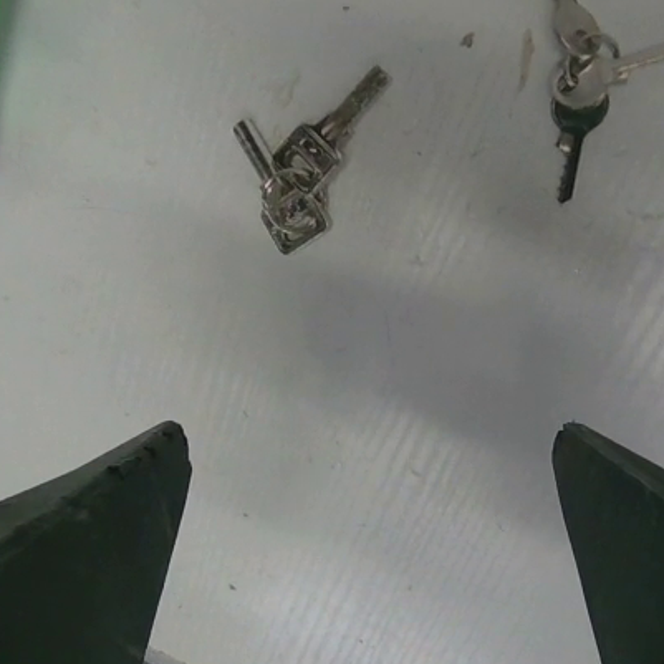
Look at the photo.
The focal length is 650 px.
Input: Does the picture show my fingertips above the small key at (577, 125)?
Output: no
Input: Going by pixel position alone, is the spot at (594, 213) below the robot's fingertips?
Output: no
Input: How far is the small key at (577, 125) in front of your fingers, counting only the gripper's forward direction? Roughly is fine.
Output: 8 centimeters
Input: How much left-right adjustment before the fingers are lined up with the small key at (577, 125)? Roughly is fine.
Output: 5 centimeters to the right
